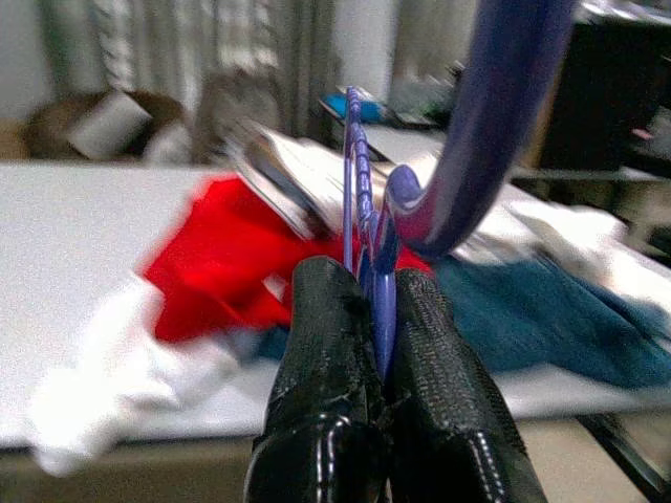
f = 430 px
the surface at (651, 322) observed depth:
14 in
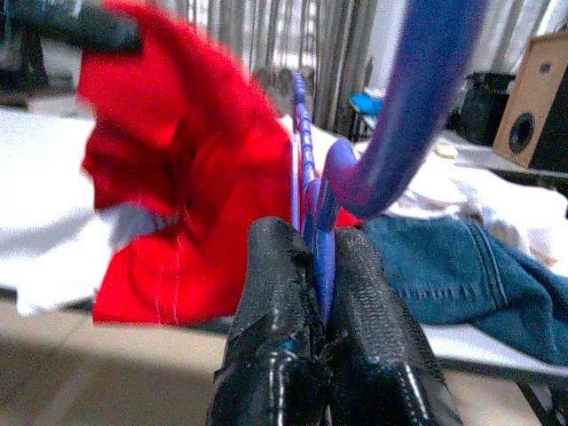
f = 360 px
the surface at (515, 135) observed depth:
39 in
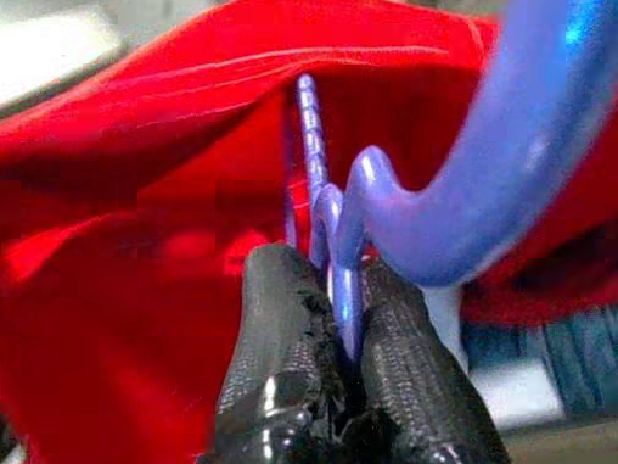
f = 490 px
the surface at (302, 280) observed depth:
3 in
